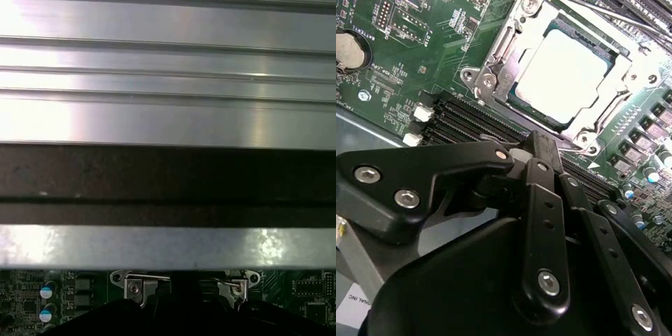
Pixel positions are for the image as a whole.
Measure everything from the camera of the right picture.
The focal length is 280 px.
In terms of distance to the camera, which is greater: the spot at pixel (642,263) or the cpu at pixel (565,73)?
The cpu at pixel (565,73)
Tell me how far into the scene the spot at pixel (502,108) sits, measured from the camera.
0.177 m
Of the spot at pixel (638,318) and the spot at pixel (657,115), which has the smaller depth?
The spot at pixel (638,318)
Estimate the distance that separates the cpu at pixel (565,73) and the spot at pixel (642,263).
0.106 m
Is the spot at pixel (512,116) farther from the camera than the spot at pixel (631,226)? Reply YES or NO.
YES
